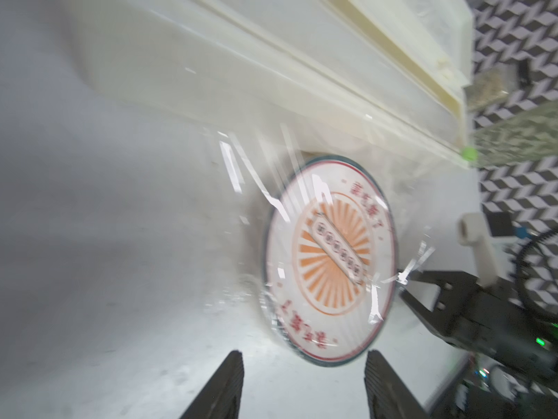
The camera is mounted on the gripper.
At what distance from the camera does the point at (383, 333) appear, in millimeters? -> Somewhere near 277 mm.
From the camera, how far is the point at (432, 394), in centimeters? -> It's roughly 33.0 cm from the lens.
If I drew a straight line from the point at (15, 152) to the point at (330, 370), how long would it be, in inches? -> The distance is about 10.7 in.
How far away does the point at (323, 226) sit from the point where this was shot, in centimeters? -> That's 22.4 cm.
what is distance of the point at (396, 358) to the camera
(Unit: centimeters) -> Maybe 28.9 cm.
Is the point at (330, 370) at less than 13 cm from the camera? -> No
